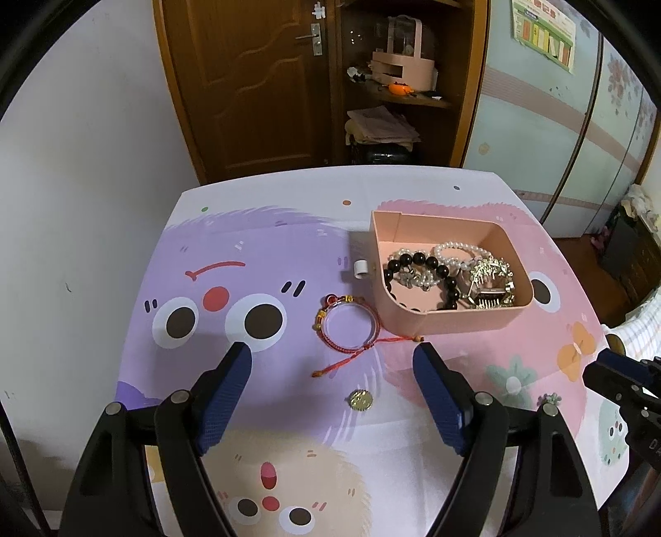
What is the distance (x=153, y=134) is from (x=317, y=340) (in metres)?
1.261

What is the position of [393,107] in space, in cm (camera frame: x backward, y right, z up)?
(-110.8, 34.8, 92.8)

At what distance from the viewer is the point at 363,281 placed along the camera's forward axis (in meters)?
0.278

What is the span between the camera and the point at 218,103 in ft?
3.411

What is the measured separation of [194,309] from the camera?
0.261 meters

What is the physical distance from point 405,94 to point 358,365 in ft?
2.848

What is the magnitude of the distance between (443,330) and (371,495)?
166 mm

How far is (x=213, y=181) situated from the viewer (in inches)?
56.66

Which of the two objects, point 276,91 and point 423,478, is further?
point 276,91

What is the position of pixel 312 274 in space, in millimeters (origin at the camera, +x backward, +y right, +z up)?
(-285, -18, 6)

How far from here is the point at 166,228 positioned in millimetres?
350

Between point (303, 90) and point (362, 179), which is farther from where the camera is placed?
point (303, 90)

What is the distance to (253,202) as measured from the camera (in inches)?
14.66

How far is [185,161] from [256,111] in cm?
49.7

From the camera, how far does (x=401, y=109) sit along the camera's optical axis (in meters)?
1.080

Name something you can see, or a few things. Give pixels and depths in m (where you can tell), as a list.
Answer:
- black round-bead bracelet (417, 261)
- small round gold charm (360, 401): 0.200 m
- white pearl bracelet (457, 250)
- little white plastic cylinder (360, 269): 0.249 m
- shallow pink plastic tray (446, 320): 0.210 m
- worktop (256, 198): 0.378 m

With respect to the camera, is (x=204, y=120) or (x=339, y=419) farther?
(x=204, y=120)

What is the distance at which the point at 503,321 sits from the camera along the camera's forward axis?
0.219m
